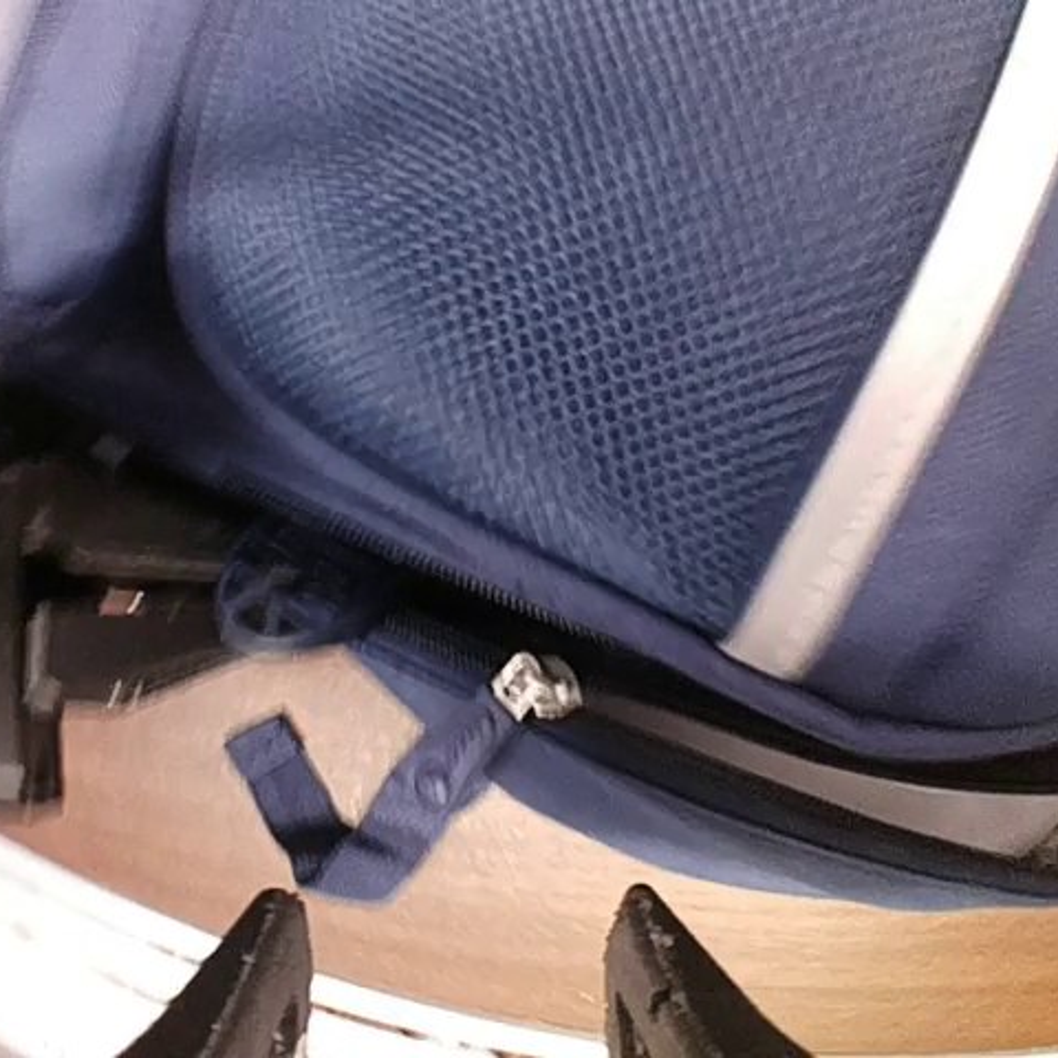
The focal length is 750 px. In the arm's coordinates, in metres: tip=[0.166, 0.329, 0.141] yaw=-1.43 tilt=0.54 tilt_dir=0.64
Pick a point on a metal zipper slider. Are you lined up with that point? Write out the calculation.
Metal zipper slider: at (534, 688)
Going straight down, the gripper lands at: (528, 804)
Error right in the image ~ 0.004 m
Error up in the image ~ 0.026 m
Image right, in the arm's axes = (cos(yaw), sin(yaw)) = (cos(-1.43), sin(-1.43)) = (0.140, -0.990)
Image up, in the arm's axes = (-sin(yaw), cos(yaw)) = (0.990, 0.140)
Move = error right * image right + error up * image up = 0.004 * (0.140, -0.990) + 0.026 * (0.990, 0.140) = (0.026, 0.000) m
Target = tip + move = (0.166, 0.329) + (0.026, 0.000) = (0.192, 0.329) m
Length of the move = sqrt(0.026**2 + 0.000**2) = 0.026 m
Lined up (within 0.02 m)? 0.026 >= 0.02, so no
